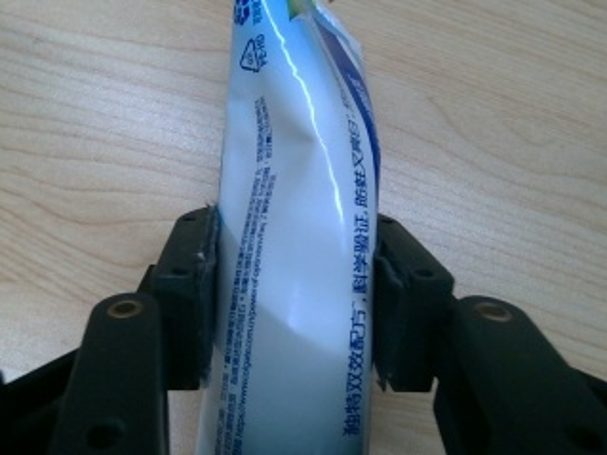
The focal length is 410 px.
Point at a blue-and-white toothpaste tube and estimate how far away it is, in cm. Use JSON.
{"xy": [286, 398], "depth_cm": 7.0}
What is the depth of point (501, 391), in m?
0.05
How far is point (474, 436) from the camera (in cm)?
5.7
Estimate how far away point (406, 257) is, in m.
0.08
